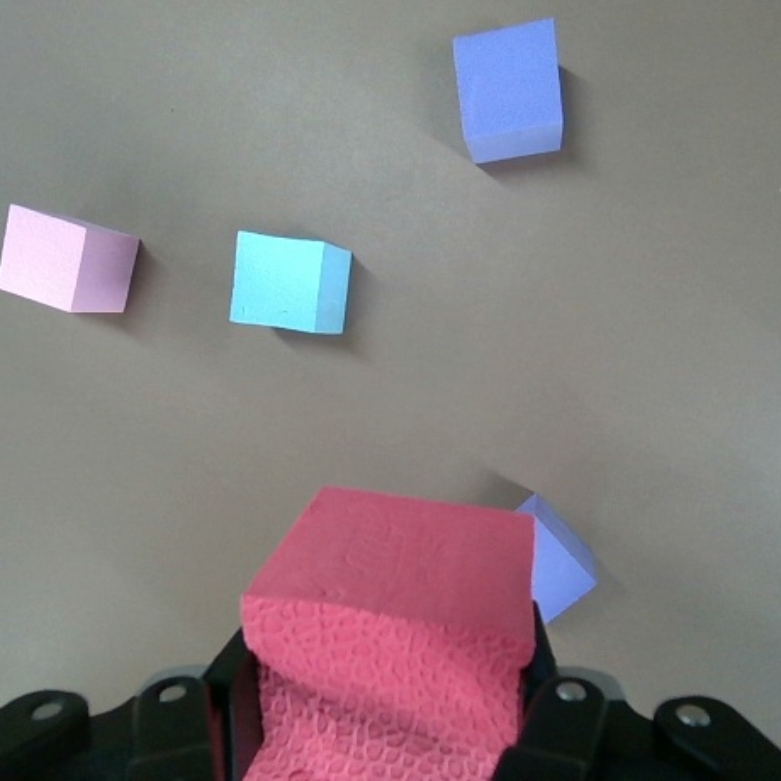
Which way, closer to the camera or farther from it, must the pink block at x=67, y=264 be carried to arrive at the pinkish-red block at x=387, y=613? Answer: closer
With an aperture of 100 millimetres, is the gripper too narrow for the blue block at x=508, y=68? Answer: no
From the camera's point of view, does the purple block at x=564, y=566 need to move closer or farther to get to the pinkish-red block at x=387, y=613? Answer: closer
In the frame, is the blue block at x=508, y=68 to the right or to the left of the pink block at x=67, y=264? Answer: right
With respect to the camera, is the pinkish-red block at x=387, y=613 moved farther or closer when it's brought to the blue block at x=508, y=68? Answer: farther
